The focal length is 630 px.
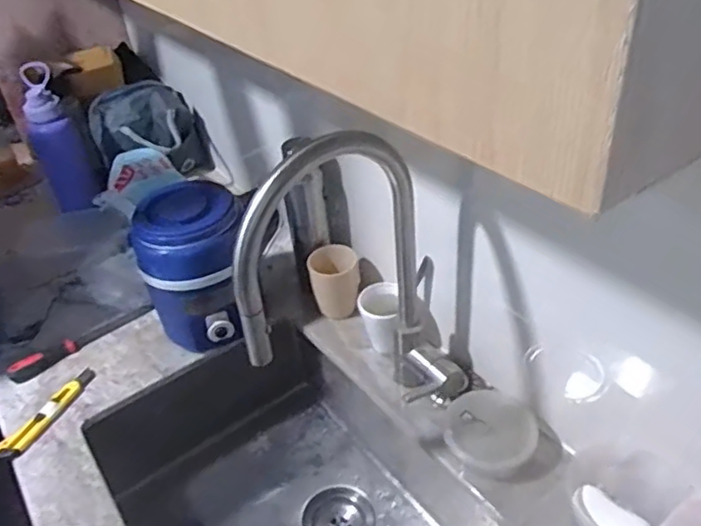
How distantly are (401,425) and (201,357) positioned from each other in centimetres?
34.7

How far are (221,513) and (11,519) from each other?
1.132 ft

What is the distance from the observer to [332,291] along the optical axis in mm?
1007

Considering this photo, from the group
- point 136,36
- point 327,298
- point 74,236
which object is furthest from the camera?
point 136,36

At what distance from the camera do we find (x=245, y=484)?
3.597ft

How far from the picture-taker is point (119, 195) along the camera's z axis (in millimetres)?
1197

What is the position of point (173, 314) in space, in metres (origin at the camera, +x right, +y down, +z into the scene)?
(-0.292, 0.085, 1.025)

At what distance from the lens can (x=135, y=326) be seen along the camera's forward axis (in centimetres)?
107.2

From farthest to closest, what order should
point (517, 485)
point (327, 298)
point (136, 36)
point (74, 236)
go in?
point (136, 36) → point (74, 236) → point (327, 298) → point (517, 485)

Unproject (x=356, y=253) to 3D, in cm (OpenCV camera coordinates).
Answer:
(1.0, -1.6, 100.8)

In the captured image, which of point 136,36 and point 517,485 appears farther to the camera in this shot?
point 136,36

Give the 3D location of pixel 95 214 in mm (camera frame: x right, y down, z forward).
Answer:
(-494, -93, 1200)

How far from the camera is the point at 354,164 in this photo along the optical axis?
0.991 m

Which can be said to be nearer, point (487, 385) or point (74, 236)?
point (487, 385)

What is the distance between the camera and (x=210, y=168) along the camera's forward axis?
1506 millimetres

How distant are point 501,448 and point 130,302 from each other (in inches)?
26.62

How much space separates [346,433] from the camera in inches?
44.43

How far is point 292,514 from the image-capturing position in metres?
1.019

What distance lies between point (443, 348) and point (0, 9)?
1.234 metres

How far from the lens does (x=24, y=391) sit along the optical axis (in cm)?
96.2

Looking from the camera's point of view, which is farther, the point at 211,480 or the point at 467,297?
the point at 211,480

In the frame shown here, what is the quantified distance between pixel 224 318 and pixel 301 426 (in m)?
0.303
